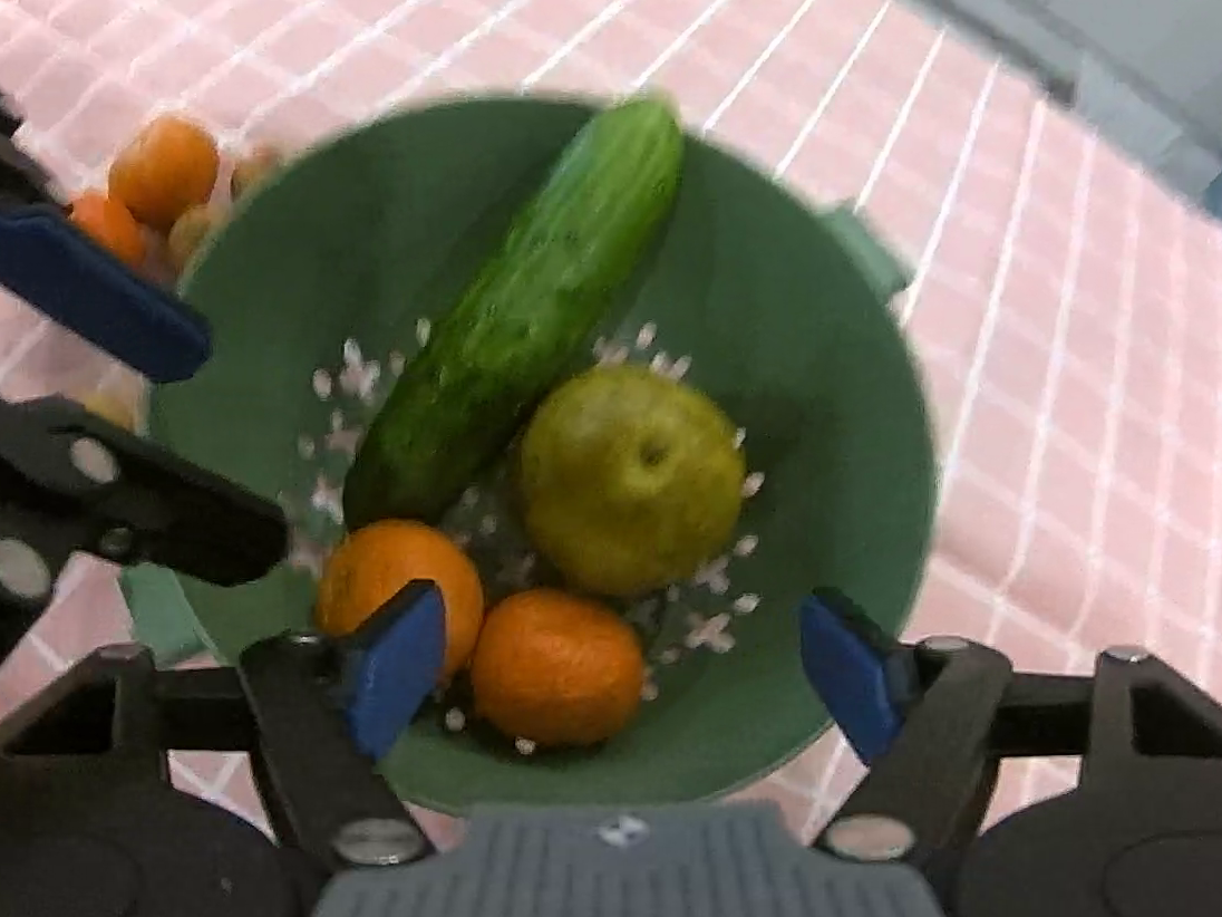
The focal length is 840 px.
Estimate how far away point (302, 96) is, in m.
0.320
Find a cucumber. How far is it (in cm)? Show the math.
Location: (530, 311)
Endpoints: (469, 286), (572, 362)
Span in the image = √((572 - 469)² + (362 - 286)²) = 128 px
Actual span ≈ 3.5 cm
Depth = focal length × actual span / span in the image = 840 × 3.5 / 128 = 23.0 cm
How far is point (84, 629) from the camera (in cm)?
20.7
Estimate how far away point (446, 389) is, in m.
0.219
